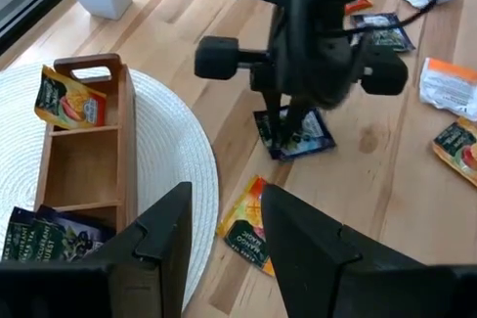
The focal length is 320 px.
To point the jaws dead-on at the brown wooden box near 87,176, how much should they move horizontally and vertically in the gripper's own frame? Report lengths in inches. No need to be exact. left: 5, down: 3
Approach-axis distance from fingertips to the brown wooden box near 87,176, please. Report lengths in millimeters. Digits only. 199
